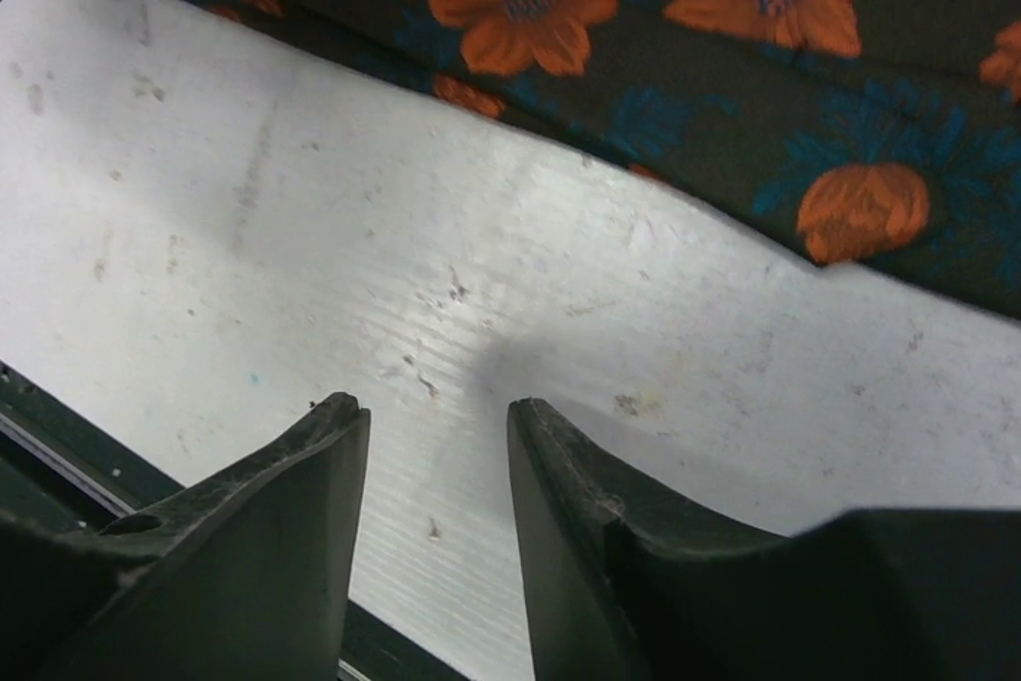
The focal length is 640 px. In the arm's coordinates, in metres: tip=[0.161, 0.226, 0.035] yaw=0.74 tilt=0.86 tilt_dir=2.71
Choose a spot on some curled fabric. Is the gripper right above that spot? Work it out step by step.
Curled fabric: pixel (847, 104)
Going straight down, the gripper lands at: (484, 382)
Error right in the picture: about 0.084 m
Error up in the picture: about 0.067 m
Picture right, in the arm's axes = (cos(yaw), sin(yaw)) = (cos(0.74), sin(0.74)) = (0.738, 0.674)
Picture up, in the arm's axes = (-sin(yaw), cos(yaw)) = (-0.674, 0.738)
Move = error right * picture right + error up * picture up = 0.084 * (0.738, 0.674) + 0.067 * (-0.674, 0.738) = (0.017, 0.106) m
Goal = tip + move = (0.161, 0.226) + (0.017, 0.106) = (0.178, 0.332) m
Length of the move = sqrt(0.017^2 + 0.106^2) = 0.107 m
Lined up (within 0.02 m)? 0.107 >= 0.02, so no
